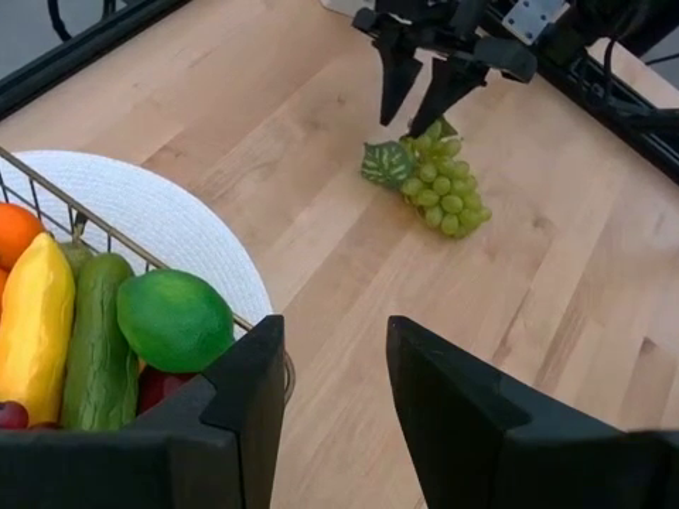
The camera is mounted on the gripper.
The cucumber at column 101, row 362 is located 17.8cm from the end effector's fingertips.
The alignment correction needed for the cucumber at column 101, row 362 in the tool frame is 11.2cm left and 8.0cm down.
